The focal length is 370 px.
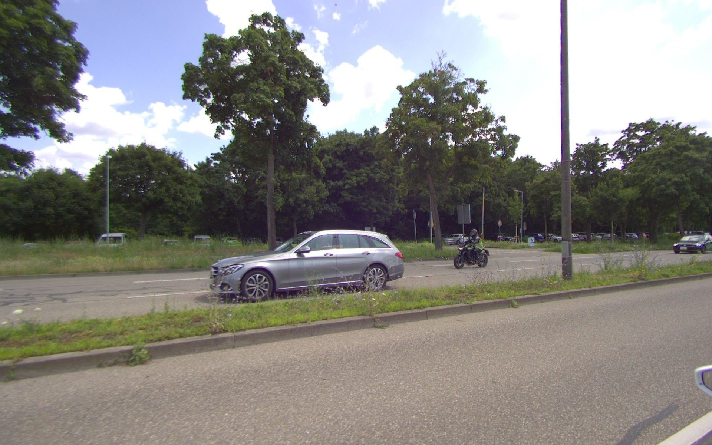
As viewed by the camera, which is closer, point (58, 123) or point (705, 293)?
point (705, 293)

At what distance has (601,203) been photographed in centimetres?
3562

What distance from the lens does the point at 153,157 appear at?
1205 inches

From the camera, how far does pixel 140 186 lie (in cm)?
3011

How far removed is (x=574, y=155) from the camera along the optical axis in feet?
165

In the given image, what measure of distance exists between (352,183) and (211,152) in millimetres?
16026

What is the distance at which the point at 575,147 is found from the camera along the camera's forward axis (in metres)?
49.2

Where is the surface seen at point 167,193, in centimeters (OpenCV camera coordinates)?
(-1652, -263, 3151)

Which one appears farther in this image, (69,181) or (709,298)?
(69,181)

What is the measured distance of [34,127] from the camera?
15.1 m

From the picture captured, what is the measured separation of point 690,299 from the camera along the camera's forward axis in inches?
308

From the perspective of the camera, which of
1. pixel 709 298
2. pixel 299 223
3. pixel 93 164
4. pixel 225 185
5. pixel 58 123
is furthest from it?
pixel 299 223

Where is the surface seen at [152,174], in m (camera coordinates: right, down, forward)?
(-17.03, -3.99, 30.17)

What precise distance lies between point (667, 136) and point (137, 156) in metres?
52.0

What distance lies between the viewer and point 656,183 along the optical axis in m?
36.3

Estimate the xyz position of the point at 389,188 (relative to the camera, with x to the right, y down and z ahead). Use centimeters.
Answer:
(366, -416, 4371)

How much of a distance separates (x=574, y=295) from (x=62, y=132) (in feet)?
65.6

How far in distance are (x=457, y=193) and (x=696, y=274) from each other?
3957 centimetres

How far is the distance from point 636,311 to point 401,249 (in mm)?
4807

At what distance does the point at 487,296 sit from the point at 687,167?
42.3m

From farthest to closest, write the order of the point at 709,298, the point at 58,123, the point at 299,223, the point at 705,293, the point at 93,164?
the point at 299,223, the point at 93,164, the point at 58,123, the point at 705,293, the point at 709,298

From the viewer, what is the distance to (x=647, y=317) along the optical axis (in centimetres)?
614
